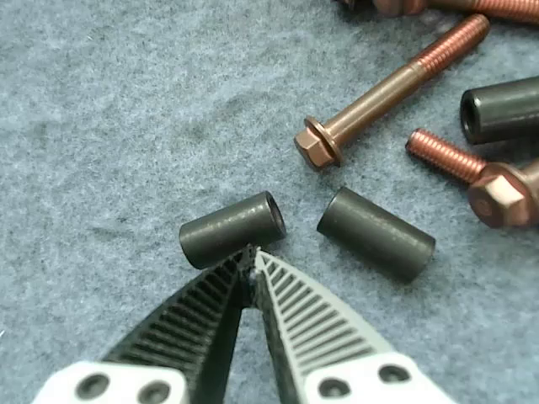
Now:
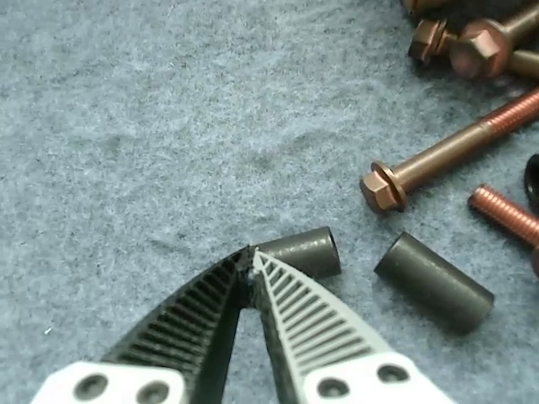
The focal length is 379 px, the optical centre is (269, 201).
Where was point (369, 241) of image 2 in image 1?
[312, 201]
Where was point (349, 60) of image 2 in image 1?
[273, 12]
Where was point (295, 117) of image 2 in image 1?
[224, 80]
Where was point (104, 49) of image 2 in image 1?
[16, 29]
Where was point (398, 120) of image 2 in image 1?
[330, 71]
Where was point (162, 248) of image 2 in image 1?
[105, 235]
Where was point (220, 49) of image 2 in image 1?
[138, 15]
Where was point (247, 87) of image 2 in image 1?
[171, 54]
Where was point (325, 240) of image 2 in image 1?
[263, 205]
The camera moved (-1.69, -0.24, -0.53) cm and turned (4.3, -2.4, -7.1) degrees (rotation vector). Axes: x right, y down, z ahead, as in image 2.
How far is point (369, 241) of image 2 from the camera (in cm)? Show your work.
In image 1: (312, 201)
Lens distortion: small
Without the rotation = (312, 201) rotated by (-4.3, 2.4, 7.1) degrees = (326, 236)
Disparity in x = 326 - 369 = -43 px
Pixels from centre = 326 - 269 = 57 px
Depth = (focal length * move right - pixels from centre * move ahead) / disparity = (379 * (-1.69) - 57 * (-0.53)) / (-43) = (-640.51 - (-30.21)) / (-43) = -610.3 / (-43) = 14.2 cm
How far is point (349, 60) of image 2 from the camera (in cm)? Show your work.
In image 1: (273, 12)
Lens distortion: small
Without the rotation = (273, 12) rotated by (-4.3, 2.4, 7.1) degrees = (309, 49)
Disparity in x = 309 - 349 = -40 px
Pixels from centre = 309 - 269 = 40 px
Depth = (focal length * move right - pixels from centre * move ahead) / disparity = (379 * (-1.69) - 40 * (-0.53)) / (-40) = (-640.51 - (-21.2)) / (-40) = -619.31 / (-40) = 15.5 cm
